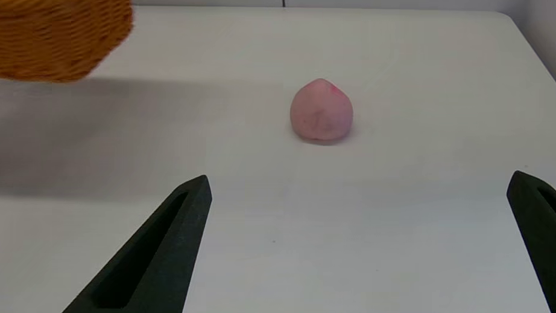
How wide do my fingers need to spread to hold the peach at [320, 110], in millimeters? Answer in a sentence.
The width across the peach at [320, 110] works out to 64 millimeters.
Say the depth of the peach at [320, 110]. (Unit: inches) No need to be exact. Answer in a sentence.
The peach at [320, 110] is at a depth of 15 inches.
